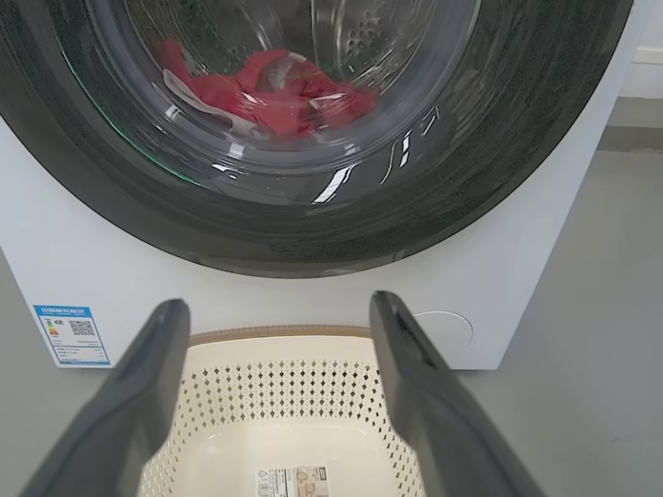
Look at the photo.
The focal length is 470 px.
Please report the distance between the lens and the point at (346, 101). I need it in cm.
45.6
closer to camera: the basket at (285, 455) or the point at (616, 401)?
basket at (285, 455)
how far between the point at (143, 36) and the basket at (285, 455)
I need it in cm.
45.2
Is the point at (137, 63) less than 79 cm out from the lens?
yes
